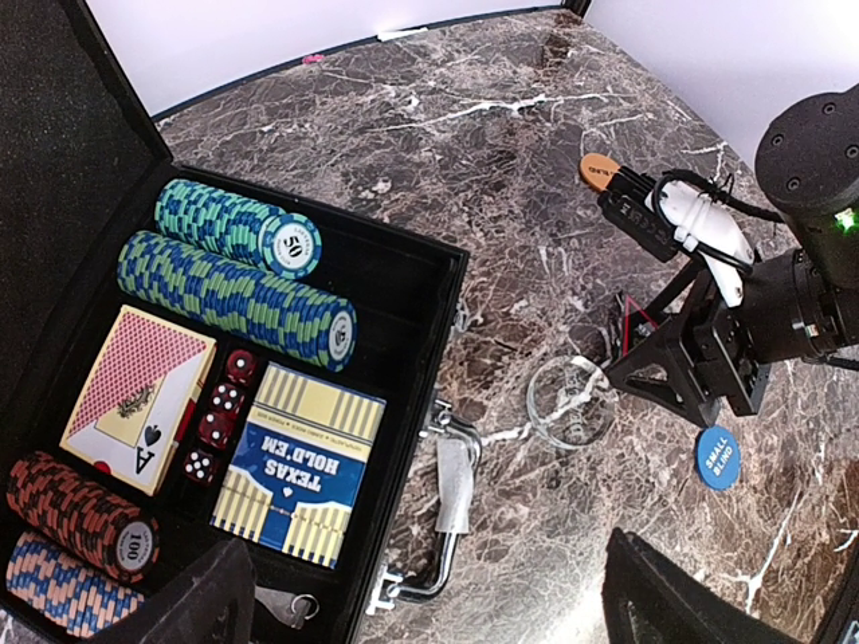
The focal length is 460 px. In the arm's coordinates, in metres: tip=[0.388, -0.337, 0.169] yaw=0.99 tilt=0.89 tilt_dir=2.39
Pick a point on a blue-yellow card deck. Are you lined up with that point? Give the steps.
Blue-yellow card deck: at (302, 452)
Where the gripper would land if it went straight down: (377, 550)
Error right in the picture ≈ -0.036 m
Error up in the picture ≈ 0.047 m
Picture right, in the arm's axes = (cos(yaw), sin(yaw)) = (cos(0.99), sin(0.99)) = (0.549, 0.836)
Picture up, in the arm's axes = (-sin(yaw), cos(yaw)) = (-0.836, 0.549)
Move = error right × picture right + error up × picture up = -0.036 × (0.549, 0.836) + 0.047 × (-0.836, 0.549) = (-0.059, -0.004) m
Target = tip + move = (0.388, -0.337) + (-0.059, -0.004) = (0.329, -0.341) m
Distance to move = √((-0.059)² + (-0.004)²) = 0.059 m
Lined up (within 0.02 m)? 0.059 ≥ 0.02, so no
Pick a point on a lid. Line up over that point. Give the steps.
Lid: at (82, 141)
Where the gripper would land if it went straight down: (377, 550)
Error right in the picture ≈ -0.184 m
Error up in the picture ≈ 0.193 m
Picture right, in the arm's axes = (cos(yaw), sin(yaw)) = (cos(0.99), sin(0.99)) = (0.549, 0.836)
Picture up, in the arm's axes = (-sin(yaw), cos(yaw)) = (-0.836, 0.549)
Move = error right × picture right + error up × picture up = -0.184 × (0.549, 0.836) + 0.193 × (-0.836, 0.549) = (-0.262, -0.048) m
Target = tip + move = (0.388, -0.337) + (-0.262, -0.048) = (0.126, -0.385) m
Distance to move = √((-0.262)² + (-0.048)²) = 0.266 m
Already lined up (within 0.02 m)? 0.266 ≥ 0.02, so no
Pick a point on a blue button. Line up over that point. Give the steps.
Blue button: at (717, 455)
Where the gripper would land if it went straight down: (377, 550)
Error right in the picture ≈ 0.250 m
Error up in the picture ≈ 0.041 m
Picture right, in the arm's axes = (cos(yaw), sin(yaw)) = (cos(0.99), sin(0.99)) = (0.549, 0.836)
Picture up, in the arm's axes = (-sin(yaw), cos(yaw)) = (-0.836, 0.549)
Move = error right × picture right + error up × picture up = 0.250 × (0.549, 0.836) + 0.041 × (-0.836, 0.549) = (0.103, 0.232) m
Target = tip + move = (0.388, -0.337) + (0.103, 0.232) = (0.491, -0.105) m
Distance to move = √(0.103² + 0.232²) = 0.254 m
Already lined up (within 0.02 m)? 0.254 ≥ 0.02, so no
